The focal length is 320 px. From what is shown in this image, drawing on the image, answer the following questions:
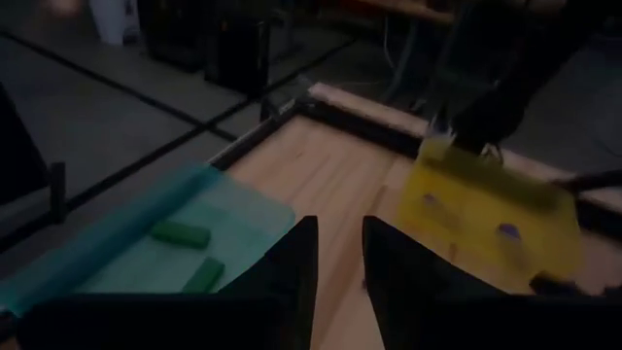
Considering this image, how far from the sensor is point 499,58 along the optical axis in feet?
8.142

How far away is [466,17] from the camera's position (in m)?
2.176

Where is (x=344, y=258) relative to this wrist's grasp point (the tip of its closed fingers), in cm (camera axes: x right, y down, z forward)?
(3.4, 9.4, 33.7)

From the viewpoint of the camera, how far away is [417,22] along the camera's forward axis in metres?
2.540

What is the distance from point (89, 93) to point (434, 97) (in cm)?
272.6

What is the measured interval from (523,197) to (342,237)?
35.3 cm

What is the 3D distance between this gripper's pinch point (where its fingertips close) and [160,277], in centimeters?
35.1

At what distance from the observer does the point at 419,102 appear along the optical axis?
2.718 m

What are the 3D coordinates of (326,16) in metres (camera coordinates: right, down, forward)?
(0.167, -2.111, 4.078)

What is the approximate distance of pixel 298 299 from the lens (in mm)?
62

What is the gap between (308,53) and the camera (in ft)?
10.803

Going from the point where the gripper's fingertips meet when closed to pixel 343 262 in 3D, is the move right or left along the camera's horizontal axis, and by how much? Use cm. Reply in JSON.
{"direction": "right", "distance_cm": 3.2}

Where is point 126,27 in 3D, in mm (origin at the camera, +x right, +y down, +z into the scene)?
(-1744, -1409, 2916)

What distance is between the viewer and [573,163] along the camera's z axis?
243.2 cm

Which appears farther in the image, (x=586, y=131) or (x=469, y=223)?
(x=586, y=131)

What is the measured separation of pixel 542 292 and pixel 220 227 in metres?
0.390

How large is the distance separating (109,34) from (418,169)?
131.77 inches

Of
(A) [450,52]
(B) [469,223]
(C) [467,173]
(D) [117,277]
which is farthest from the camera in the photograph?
(A) [450,52]

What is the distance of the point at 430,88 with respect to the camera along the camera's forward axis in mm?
2716

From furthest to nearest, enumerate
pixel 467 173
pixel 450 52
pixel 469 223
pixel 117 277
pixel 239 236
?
pixel 450 52 → pixel 467 173 → pixel 469 223 → pixel 239 236 → pixel 117 277

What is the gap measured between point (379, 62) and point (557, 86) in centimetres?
220.2

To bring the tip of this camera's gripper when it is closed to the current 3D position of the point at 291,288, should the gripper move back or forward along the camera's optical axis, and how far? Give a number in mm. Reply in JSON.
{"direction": "back", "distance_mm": 49}

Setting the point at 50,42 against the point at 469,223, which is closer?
the point at 469,223

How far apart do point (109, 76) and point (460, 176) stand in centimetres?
283.1

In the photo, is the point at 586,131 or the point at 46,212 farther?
the point at 586,131

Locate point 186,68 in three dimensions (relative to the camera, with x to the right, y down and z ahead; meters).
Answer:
(-1.113, -0.960, 2.743)

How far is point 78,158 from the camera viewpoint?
1762mm
